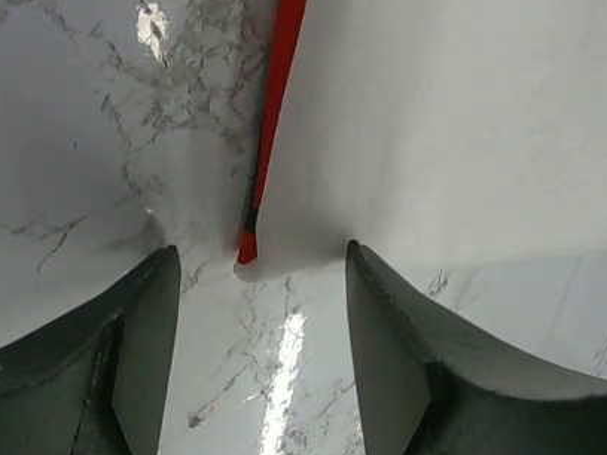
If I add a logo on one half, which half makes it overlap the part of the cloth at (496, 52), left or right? Right
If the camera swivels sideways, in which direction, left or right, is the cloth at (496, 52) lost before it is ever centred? Left
